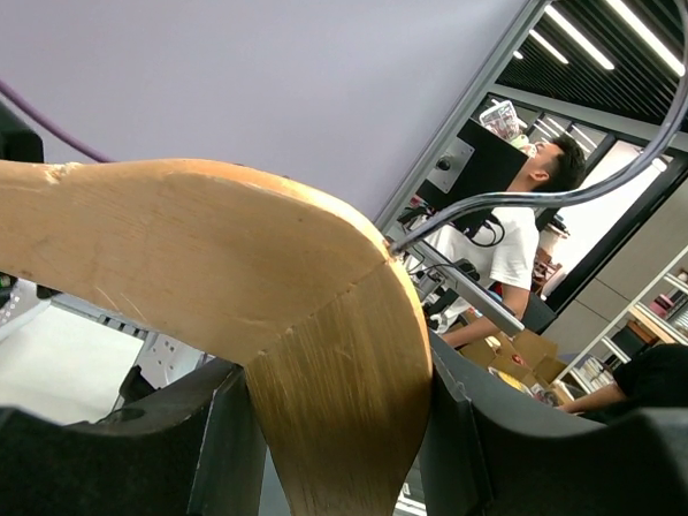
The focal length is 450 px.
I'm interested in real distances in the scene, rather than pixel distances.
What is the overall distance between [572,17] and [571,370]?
3.03 meters

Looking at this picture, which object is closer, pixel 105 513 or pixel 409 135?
pixel 105 513

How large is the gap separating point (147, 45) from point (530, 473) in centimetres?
83.7

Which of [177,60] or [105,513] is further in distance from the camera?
[177,60]

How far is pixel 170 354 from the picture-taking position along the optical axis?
584 mm

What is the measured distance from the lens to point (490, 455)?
0.06 metres

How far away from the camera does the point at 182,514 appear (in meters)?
0.07

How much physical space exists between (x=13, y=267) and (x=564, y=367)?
461.8 cm

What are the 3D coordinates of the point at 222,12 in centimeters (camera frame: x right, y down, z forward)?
(-19.3, -39.0, 71.6)

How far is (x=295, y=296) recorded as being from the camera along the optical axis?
0.309ft

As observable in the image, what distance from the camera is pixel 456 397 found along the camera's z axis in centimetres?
8.1

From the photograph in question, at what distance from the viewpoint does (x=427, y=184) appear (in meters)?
1.02

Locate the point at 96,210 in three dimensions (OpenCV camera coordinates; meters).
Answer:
(-0.051, -0.010, 0.092)

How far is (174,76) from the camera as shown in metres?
0.75

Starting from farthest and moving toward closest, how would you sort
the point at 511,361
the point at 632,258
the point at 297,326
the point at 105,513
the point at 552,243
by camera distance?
the point at 552,243 → the point at 632,258 → the point at 511,361 → the point at 297,326 → the point at 105,513

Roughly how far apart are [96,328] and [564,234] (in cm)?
519.7

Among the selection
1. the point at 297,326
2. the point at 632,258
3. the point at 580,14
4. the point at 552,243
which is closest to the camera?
the point at 297,326

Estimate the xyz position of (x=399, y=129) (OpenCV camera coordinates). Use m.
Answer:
(0.103, -0.236, 0.831)

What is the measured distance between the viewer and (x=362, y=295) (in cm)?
9.3

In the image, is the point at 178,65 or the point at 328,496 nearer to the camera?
the point at 328,496

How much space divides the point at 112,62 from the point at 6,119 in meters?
0.60

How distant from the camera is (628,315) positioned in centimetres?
373.6

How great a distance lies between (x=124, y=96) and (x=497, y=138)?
699 mm
